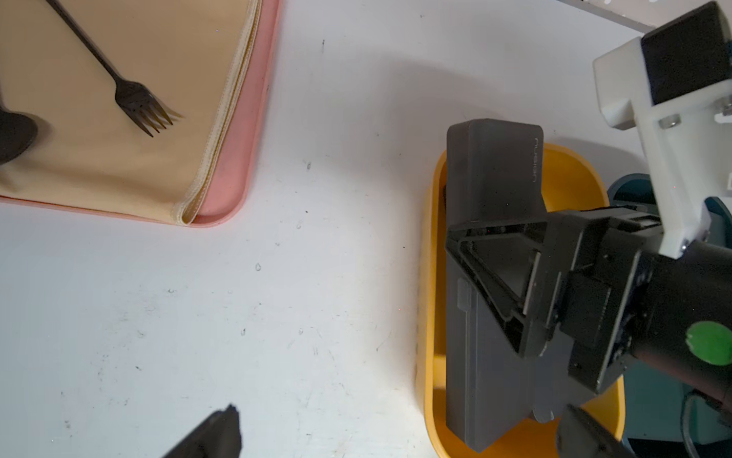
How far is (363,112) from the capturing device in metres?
0.334

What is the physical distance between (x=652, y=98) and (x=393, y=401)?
261 mm

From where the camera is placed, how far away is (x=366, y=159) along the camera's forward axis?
32.5cm

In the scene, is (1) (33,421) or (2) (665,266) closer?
(2) (665,266)

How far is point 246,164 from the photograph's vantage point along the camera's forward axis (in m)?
0.303

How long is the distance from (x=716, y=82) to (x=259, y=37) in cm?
33.0

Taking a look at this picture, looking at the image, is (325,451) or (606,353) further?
(325,451)

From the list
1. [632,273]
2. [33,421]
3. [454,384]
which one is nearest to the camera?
[632,273]

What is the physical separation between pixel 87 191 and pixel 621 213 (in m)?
0.333

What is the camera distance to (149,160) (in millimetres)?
288

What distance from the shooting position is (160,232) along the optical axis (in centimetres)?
28.5

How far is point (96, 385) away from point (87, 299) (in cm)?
5.7

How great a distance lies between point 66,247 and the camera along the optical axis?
0.274 m

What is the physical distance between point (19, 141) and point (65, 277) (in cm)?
9.4

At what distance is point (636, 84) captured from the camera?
12.6cm

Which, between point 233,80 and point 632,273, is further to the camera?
point 233,80

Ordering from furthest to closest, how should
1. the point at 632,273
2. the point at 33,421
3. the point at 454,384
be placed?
1. the point at 33,421
2. the point at 454,384
3. the point at 632,273

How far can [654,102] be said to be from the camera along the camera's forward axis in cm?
12.4

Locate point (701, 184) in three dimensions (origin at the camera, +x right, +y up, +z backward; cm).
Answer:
(13.0, 1.6, -12.1)

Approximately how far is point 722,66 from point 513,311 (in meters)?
0.114

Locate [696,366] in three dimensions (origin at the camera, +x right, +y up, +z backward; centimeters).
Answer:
(11.5, -4.5, -10.8)

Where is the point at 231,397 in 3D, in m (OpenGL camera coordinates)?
(-0.099, -0.118, -0.271)

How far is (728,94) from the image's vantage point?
0.112 m
